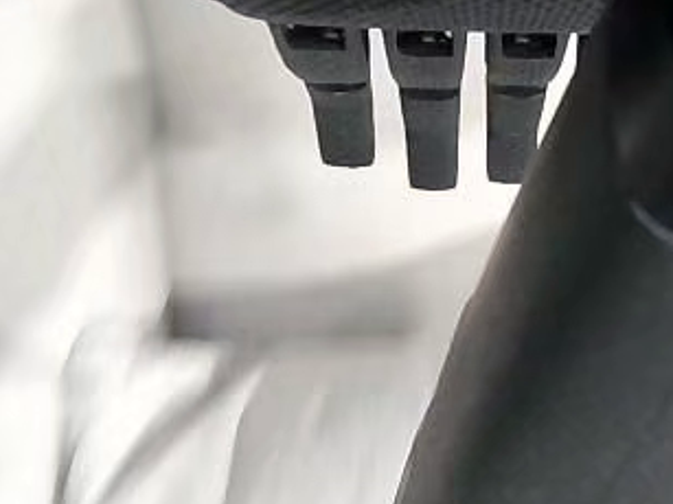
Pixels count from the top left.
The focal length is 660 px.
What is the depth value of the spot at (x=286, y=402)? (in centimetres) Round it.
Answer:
38 cm
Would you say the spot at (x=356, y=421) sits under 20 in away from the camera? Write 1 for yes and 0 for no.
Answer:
1
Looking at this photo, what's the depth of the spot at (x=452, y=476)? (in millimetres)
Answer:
83 mm
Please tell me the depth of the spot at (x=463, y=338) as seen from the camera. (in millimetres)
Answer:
80 mm
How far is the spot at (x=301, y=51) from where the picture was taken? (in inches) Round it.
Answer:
5 in
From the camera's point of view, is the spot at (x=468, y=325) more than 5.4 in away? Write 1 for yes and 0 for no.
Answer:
0
